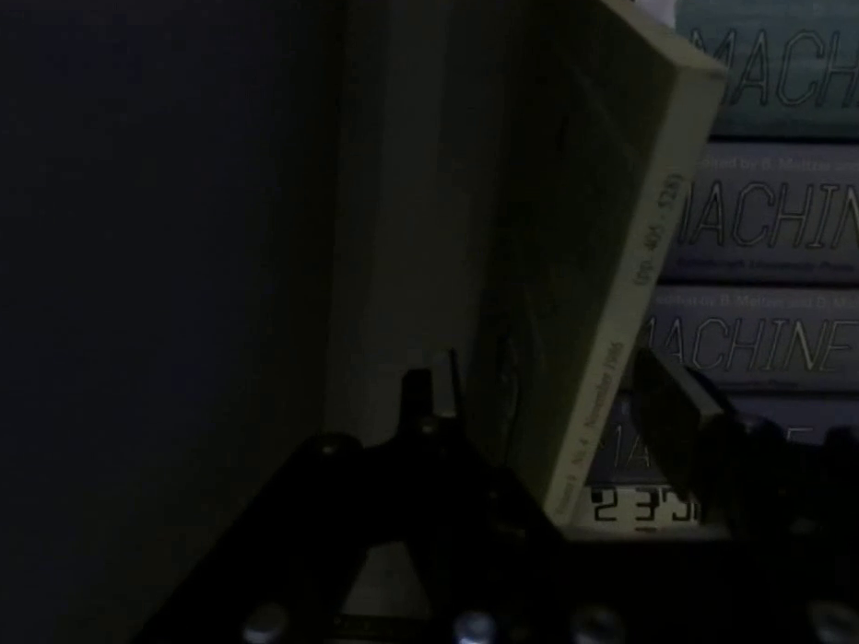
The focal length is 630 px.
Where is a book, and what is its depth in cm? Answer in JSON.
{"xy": [856, 214], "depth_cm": 18.4}
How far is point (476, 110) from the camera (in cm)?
33.4
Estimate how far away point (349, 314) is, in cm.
37.7
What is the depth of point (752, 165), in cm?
18.1
